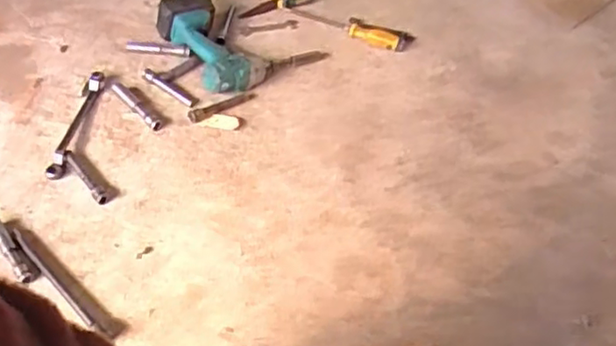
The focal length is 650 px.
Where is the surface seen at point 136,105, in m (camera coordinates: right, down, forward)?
(-0.326, -0.127, 1.203)

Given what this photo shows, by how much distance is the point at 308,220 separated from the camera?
1.105 metres

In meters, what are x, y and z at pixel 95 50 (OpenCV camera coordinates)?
(-0.436, -0.252, 1.302)

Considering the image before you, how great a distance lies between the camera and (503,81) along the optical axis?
4.758 ft

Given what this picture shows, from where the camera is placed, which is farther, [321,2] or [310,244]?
[321,2]

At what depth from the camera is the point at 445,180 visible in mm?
1211

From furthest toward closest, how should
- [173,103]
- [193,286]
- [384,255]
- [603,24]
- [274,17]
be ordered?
1. [603,24]
2. [274,17]
3. [173,103]
4. [384,255]
5. [193,286]

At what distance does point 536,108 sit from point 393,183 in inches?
15.79

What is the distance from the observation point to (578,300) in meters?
1.093

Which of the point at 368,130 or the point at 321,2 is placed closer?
the point at 368,130

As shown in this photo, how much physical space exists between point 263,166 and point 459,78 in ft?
1.668

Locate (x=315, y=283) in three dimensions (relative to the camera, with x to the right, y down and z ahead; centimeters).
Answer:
(0.8, 17.4, 102.4)

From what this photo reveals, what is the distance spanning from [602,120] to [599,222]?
27.3 cm

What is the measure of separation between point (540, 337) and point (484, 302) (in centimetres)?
9.3

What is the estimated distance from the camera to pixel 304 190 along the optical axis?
1.143 metres

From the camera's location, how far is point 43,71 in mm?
1236

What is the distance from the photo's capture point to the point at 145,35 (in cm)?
134.5

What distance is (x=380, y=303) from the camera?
1026mm

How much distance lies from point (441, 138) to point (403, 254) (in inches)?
11.56

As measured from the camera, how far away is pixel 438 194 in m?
1.188

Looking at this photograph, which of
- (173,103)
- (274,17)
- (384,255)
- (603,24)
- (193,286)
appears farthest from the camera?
(603,24)

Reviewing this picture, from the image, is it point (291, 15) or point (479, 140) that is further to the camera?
point (291, 15)

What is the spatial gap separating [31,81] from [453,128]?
827mm
